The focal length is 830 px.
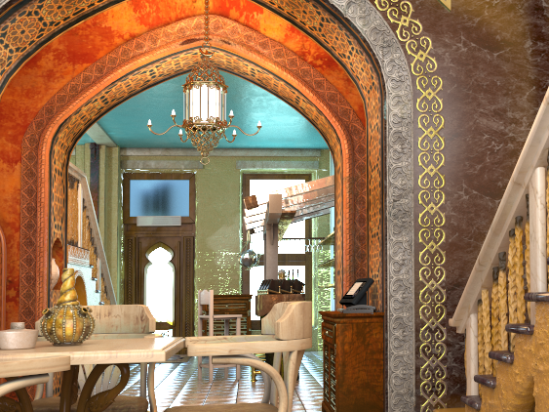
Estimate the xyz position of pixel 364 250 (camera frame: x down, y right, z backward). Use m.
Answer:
(0.56, 1.15, -10.48)

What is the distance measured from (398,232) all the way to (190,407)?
3.56 m

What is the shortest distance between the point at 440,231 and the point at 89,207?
7.51 meters

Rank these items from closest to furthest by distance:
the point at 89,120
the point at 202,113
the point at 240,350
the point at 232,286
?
the point at 240,350 → the point at 202,113 → the point at 89,120 → the point at 232,286

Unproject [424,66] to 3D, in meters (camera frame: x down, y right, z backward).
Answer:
(-1.26, 1.34, -7.48)

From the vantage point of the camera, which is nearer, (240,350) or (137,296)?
(240,350)

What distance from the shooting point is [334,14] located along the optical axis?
7.56 metres

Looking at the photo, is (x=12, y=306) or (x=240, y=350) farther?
(x=12, y=306)

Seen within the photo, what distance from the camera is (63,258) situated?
37.1 ft

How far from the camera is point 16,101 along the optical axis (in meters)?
10.6

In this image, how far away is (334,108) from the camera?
10.7 m

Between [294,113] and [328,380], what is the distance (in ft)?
24.9

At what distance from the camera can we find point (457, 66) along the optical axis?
749 centimetres

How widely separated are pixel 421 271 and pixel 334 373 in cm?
119

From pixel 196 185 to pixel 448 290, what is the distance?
38.2 feet

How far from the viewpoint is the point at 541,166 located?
15.5 ft

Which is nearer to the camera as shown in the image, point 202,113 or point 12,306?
point 202,113

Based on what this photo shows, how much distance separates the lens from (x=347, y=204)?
1047 centimetres

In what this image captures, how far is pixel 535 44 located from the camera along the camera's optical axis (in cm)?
754

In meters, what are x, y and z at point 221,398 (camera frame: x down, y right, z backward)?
(2.30, -0.58, -9.96)

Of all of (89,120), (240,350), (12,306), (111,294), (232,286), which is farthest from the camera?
(232,286)

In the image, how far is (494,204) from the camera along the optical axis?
736cm

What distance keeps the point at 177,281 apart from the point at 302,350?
1479cm
